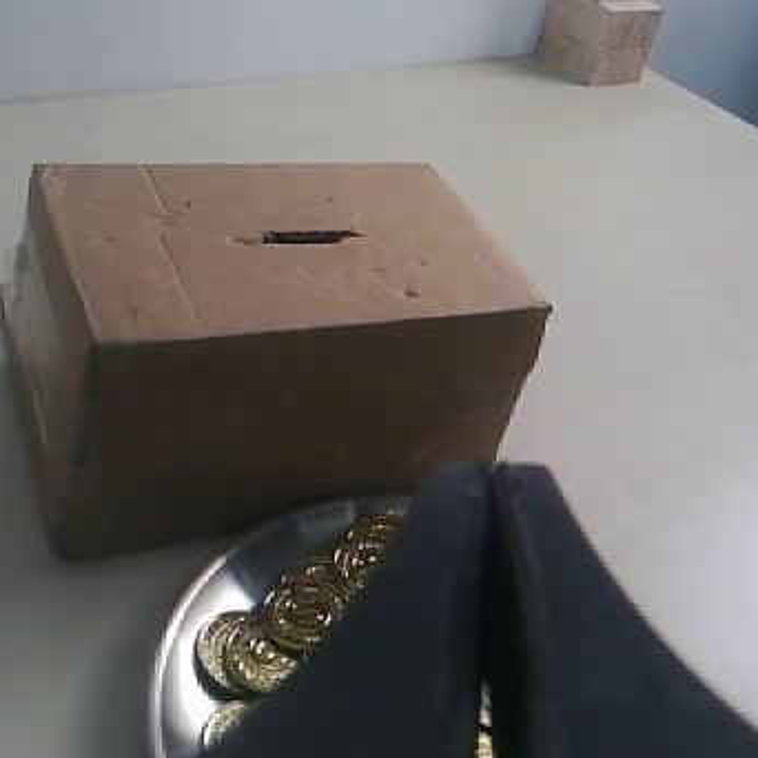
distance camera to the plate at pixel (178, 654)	38 centimetres
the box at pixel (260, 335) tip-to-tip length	22 centimetres
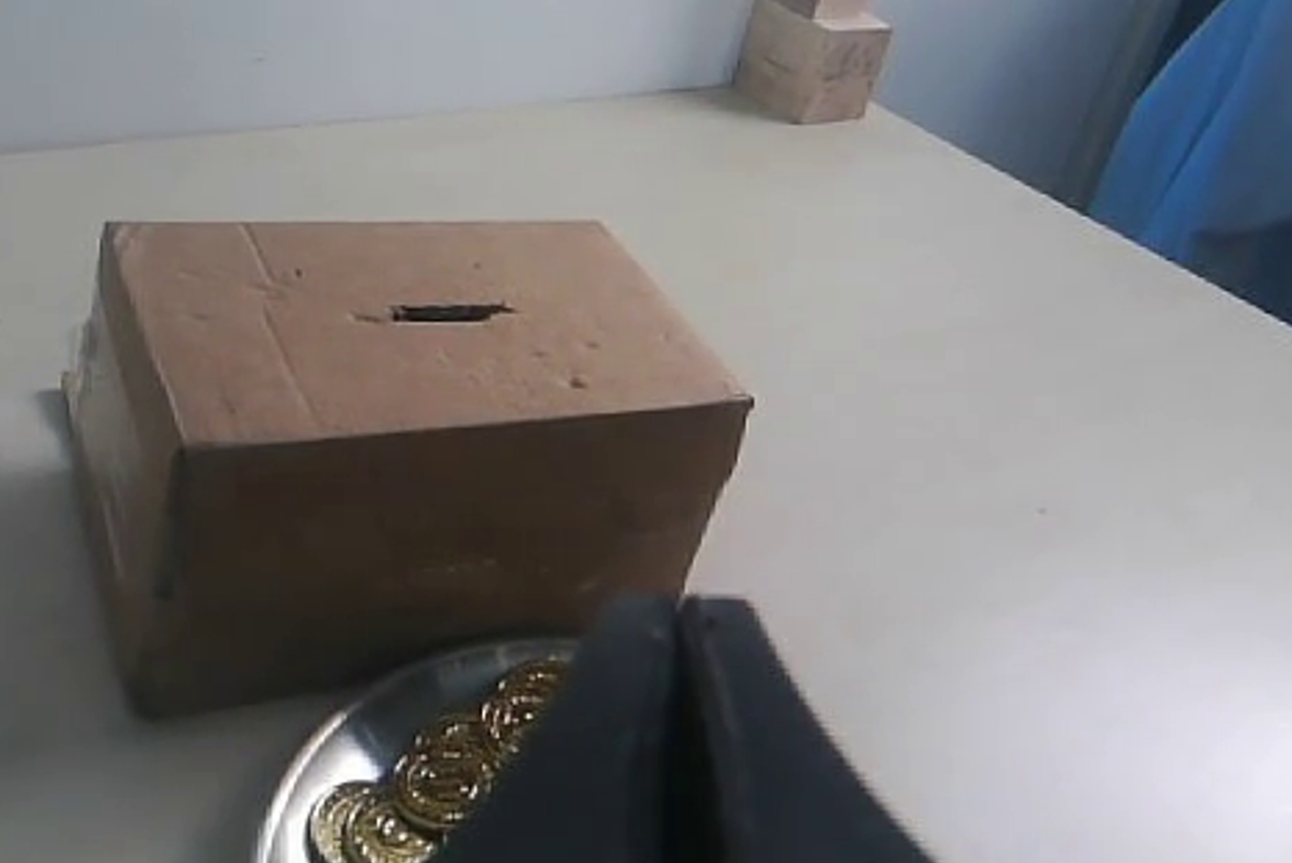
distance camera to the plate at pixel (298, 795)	40 centimetres
